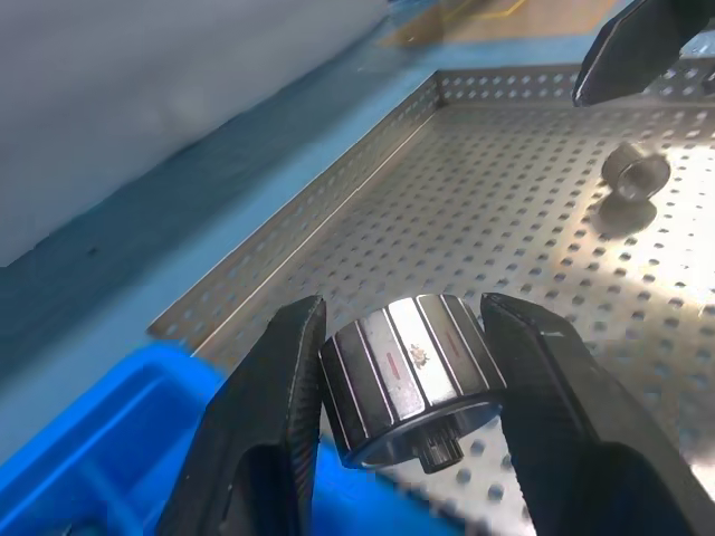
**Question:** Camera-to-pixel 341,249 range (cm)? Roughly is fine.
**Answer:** 35 centimeters.

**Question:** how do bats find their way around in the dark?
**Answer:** most bats use echolocation, making calls and listening for the echoes.

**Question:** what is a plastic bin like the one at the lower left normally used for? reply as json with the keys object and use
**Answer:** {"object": "plastic bin", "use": "holding and sorting items"}

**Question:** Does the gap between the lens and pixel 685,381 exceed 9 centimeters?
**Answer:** Yep.

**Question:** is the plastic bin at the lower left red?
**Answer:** no, it's bright blue

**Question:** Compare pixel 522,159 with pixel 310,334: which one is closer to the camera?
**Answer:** Pixel 310,334.

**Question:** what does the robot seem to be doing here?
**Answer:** it seems to be moving a metal part between the perforated tray and the bin.

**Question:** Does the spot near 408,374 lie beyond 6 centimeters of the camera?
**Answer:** Yep.

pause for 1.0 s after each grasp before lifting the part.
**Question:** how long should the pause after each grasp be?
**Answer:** 1.0 s

